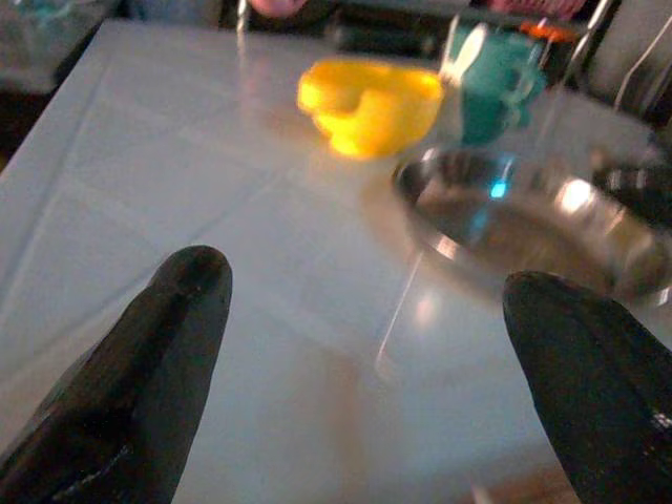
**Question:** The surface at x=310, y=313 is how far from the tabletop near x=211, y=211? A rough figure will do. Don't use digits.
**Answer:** Ten centimetres.

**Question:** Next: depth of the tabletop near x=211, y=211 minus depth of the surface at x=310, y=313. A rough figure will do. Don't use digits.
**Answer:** Six centimetres.

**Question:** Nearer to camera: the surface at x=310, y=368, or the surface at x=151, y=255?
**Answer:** The surface at x=310, y=368.

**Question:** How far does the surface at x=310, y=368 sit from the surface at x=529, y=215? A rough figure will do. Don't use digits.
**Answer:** Twenty-one centimetres.

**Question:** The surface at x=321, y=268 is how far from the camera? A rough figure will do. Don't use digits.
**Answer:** Twenty-two centimetres.

